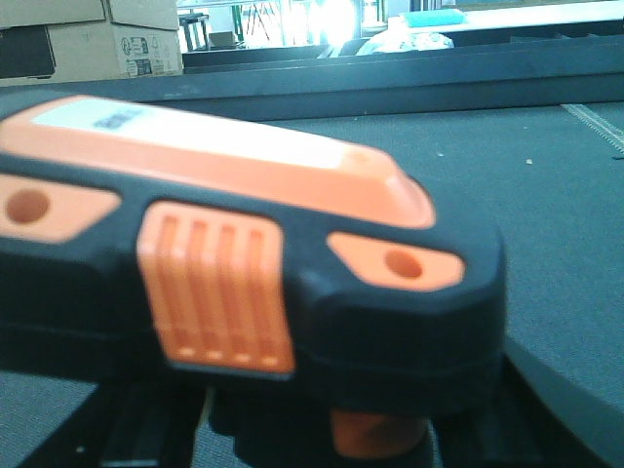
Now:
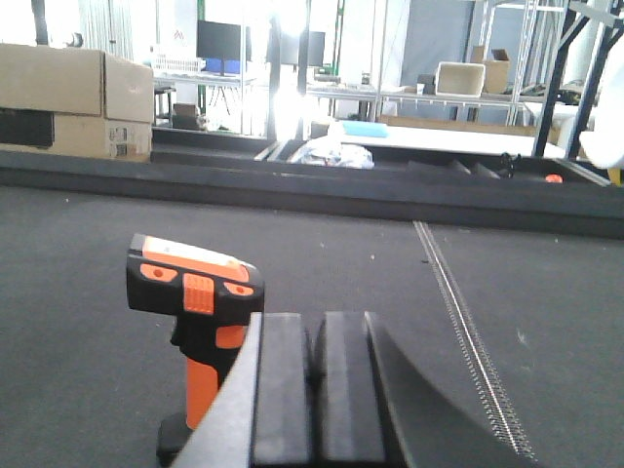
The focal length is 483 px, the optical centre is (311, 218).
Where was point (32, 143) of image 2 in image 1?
[31, 73]
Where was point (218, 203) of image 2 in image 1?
[277, 118]
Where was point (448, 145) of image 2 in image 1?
[544, 19]
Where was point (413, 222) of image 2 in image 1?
[563, 106]
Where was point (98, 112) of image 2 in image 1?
[102, 16]
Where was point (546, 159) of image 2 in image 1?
out of view
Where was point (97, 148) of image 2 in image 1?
[110, 67]
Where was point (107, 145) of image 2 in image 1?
[123, 61]
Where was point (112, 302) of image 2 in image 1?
hidden
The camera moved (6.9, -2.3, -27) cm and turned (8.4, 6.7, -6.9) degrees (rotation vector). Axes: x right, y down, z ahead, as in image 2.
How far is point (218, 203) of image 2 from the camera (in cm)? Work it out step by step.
Same point in image 1: (277, 118)
Lens distortion: small
With the camera's turn undone = (277, 118) rotated by (-8.4, -6.7, 6.9) degrees = (229, 183)
Parallax in y = 183 - 203 = -20 px
Pixels from centre = 183 - 218 = -35 px
Depth = (focal length × move down - pixels from centre × move ahead) / parallax = (483 × (-2.3) - (-35) × (-27)) / (-20) = (-1110.9 - 945) / (-20) = -2055.9 / (-20) = 102.8 cm
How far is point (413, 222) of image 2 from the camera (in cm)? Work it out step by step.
Same point in image 1: (563, 106)
Lens distortion: small
With the camera's turn undone = (563, 106) rotated by (-8.4, -6.7, 6.9) degrees = (498, 208)
Parallax in x = 498 - 413 = 85 px
Pixels from centre = 498 - 311 = 187 px
Depth = (focal length × move right - pixels from centre × move ahead) / parallax = (483 × 6.9 - 187 × (-27)) / 85 = (3332.7 - (-5049)) / 85 = 8381.7 / 85 = 98.6 cm
